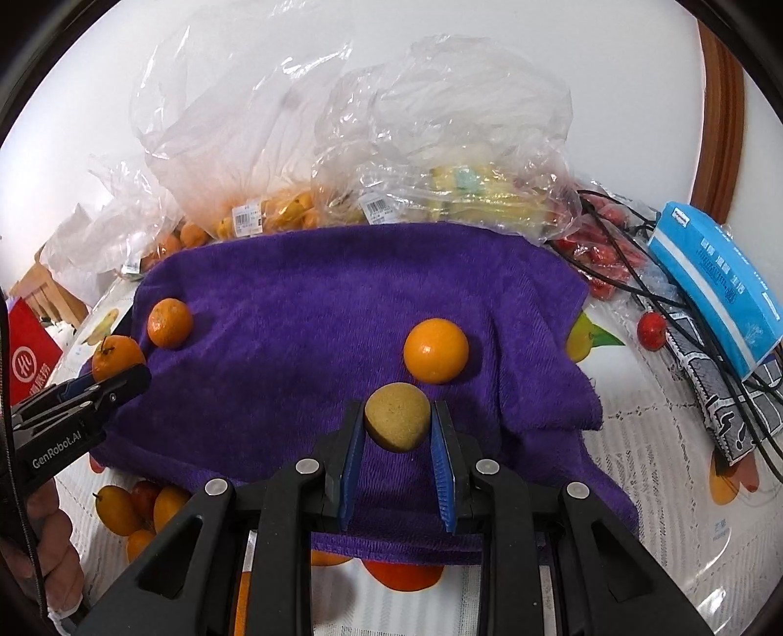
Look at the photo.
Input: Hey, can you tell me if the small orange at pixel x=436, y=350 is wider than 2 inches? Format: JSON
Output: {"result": false}
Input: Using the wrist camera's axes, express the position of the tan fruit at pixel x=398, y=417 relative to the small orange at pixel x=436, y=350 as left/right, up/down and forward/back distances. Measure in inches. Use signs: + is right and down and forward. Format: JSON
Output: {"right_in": -0.7, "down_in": 0.9, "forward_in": -1.5}
